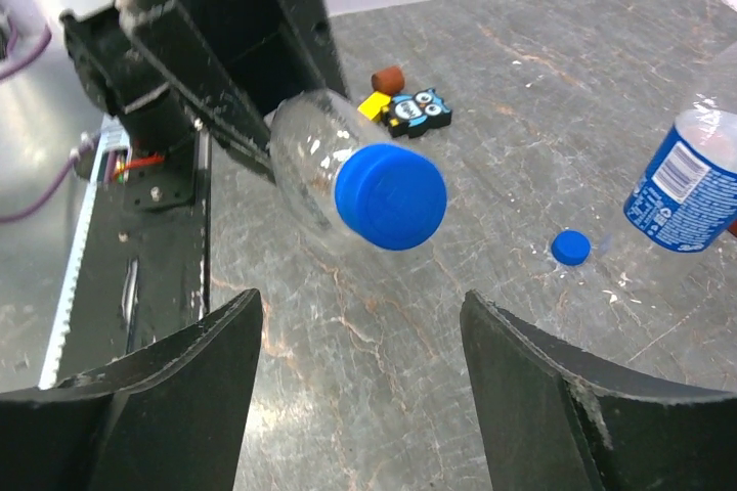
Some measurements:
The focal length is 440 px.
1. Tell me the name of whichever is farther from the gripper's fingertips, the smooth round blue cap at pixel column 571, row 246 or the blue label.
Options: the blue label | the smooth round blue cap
the smooth round blue cap
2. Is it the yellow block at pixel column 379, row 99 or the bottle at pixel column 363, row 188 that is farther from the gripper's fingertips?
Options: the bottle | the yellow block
the yellow block
